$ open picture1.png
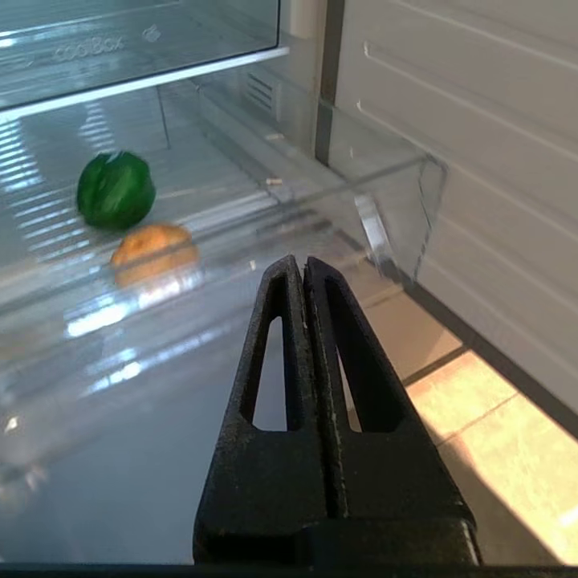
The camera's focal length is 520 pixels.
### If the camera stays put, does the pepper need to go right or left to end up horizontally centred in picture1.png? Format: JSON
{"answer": "right"}

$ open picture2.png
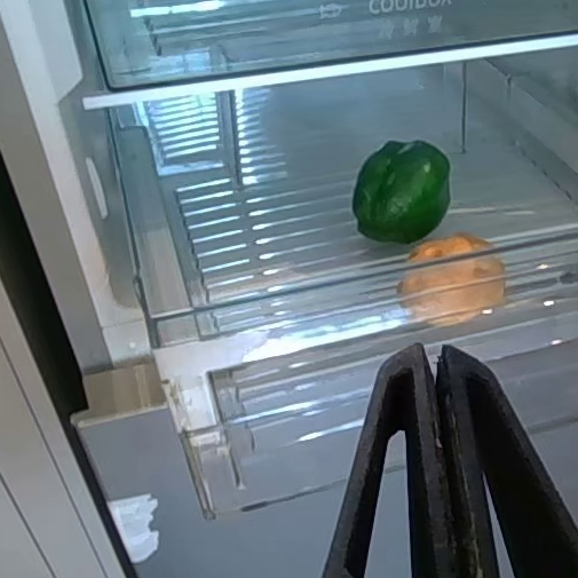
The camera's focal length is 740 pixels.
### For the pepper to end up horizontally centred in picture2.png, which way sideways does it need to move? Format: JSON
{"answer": "left"}

